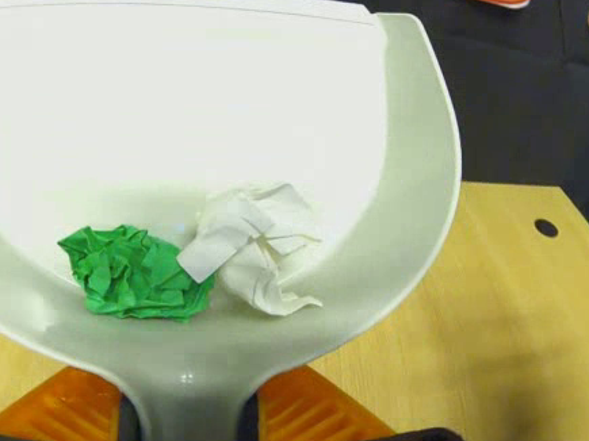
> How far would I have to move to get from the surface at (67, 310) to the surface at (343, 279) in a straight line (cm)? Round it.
10 centimeters
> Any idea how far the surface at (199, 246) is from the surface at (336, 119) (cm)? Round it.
8 centimeters
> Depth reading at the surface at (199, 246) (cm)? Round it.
15 centimeters
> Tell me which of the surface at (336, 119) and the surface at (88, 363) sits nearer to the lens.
the surface at (88, 363)
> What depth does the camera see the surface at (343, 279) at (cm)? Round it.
16 centimeters
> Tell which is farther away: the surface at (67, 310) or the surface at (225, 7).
the surface at (225, 7)
